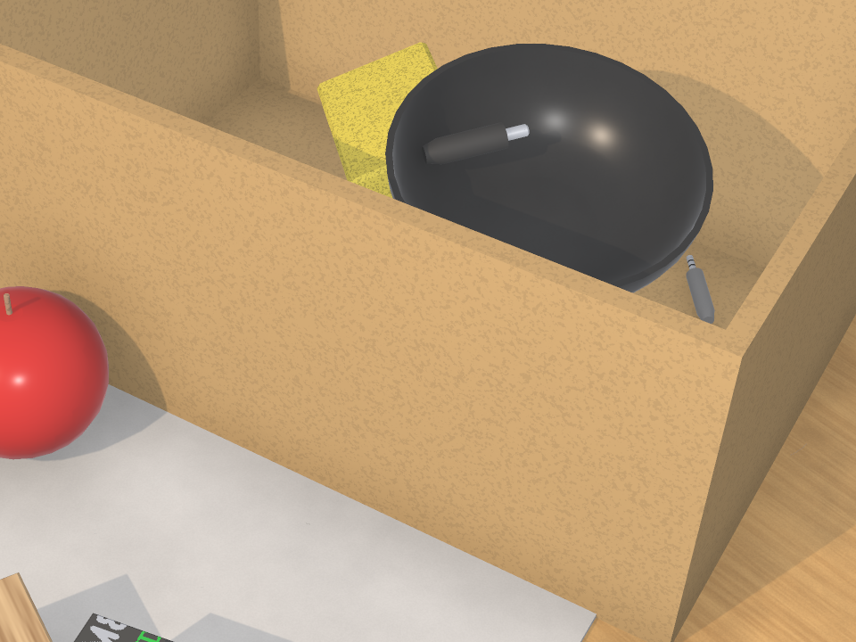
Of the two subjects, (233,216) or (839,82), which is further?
(839,82)

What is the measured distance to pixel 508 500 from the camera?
0.66m

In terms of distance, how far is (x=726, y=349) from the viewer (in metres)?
0.55

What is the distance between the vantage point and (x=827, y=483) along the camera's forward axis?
0.74 m

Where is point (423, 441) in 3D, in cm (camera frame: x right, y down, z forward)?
(-0.2, 5.0, 66.7)

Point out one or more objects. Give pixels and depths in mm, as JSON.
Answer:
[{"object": "bowl", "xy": [575, 167], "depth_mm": 738}]

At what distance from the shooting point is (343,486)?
2.342 ft

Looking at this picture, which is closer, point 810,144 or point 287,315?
point 287,315

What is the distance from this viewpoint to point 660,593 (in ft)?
2.12

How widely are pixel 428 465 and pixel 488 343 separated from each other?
3.31 inches

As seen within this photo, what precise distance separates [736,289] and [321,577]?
282 millimetres

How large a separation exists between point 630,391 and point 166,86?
381 mm

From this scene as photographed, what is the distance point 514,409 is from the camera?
2.056 feet

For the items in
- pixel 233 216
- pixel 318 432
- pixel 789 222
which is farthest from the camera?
pixel 789 222

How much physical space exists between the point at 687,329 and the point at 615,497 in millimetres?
95

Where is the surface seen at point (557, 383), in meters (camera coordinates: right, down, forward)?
(0.049, 0.024, 0.606)

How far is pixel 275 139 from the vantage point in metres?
0.91

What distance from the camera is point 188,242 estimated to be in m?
0.67
